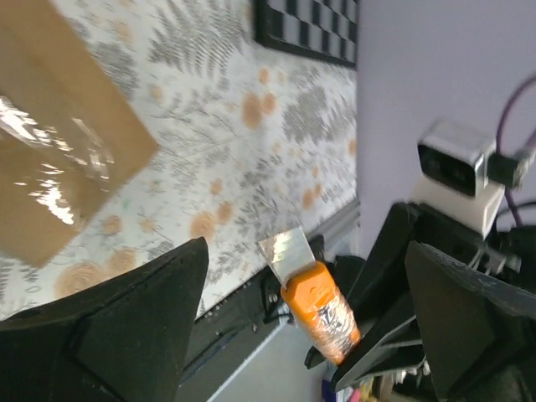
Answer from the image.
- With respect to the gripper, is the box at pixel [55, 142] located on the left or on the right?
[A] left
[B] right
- [A] left
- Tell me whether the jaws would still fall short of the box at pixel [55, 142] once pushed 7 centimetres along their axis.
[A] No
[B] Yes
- [A] No
